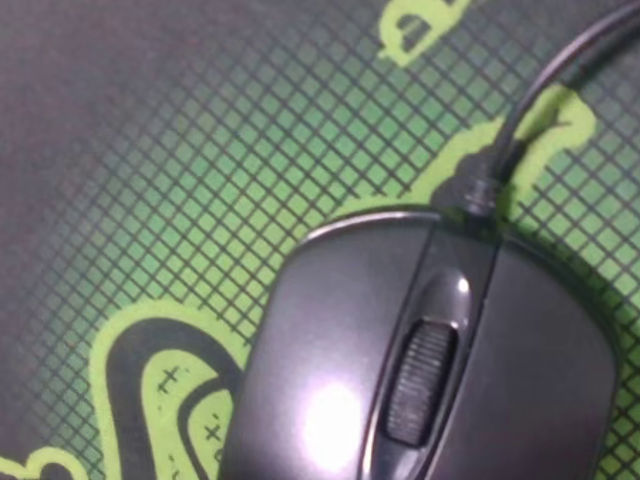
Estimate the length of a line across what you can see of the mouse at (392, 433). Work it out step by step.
True size ~ 5.8 cm
Endpoints: (235, 399), (592, 478)
Apparent size = sqrt((592 - 235)**2 + (478 - 399)**2) = 366 px
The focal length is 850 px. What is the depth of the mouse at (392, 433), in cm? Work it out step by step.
Distance = focal length * true size / apparent size = 850 * 5.8 / 366 = 13.5 cm
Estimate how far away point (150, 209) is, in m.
0.164
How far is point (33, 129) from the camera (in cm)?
16.7
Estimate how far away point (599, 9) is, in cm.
13.5
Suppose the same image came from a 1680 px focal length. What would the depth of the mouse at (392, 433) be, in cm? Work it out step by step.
Distance = focal length * true size / apparent size = 1680 * 5.8 / 366 = 26.6 cm
